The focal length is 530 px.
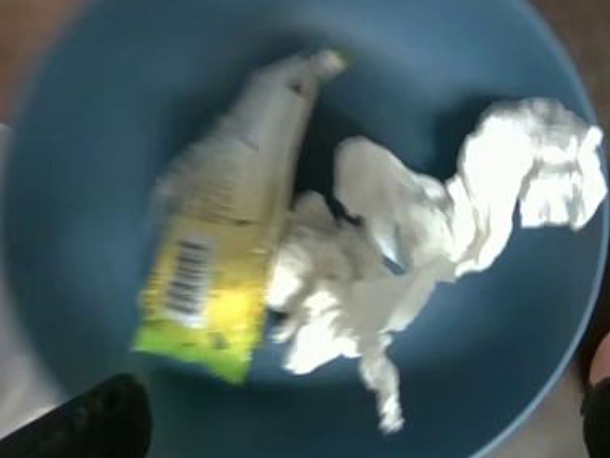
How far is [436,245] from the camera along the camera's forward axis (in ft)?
0.618

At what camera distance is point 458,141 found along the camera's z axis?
22.0 cm

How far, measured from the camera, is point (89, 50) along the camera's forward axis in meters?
0.196

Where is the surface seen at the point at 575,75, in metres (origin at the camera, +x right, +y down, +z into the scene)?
(0.095, -0.054, 0.175)

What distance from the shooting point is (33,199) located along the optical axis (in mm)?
188

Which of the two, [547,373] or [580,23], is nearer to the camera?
[547,373]

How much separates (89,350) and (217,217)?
6.0 cm

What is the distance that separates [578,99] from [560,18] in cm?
8.1

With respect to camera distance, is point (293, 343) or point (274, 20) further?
point (274, 20)

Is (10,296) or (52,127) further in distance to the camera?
(52,127)

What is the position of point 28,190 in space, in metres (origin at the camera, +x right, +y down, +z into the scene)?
(-0.092, -0.013, 0.187)

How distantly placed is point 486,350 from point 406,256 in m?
0.048

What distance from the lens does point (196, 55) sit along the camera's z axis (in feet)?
0.728

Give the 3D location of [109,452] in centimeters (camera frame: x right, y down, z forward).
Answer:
(-3.1, 3.6, 8.9)

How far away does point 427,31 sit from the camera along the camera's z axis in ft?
0.694

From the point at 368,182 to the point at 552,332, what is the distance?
85 mm

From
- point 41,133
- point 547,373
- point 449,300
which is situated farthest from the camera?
point 449,300

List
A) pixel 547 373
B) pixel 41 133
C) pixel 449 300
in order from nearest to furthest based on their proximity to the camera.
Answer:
pixel 547 373
pixel 41 133
pixel 449 300

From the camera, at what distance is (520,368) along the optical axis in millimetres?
174

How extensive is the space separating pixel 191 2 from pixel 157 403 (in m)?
0.149

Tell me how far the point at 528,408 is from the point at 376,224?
8.0 centimetres

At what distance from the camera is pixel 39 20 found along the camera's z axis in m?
0.243

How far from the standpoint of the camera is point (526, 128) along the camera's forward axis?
0.180 meters
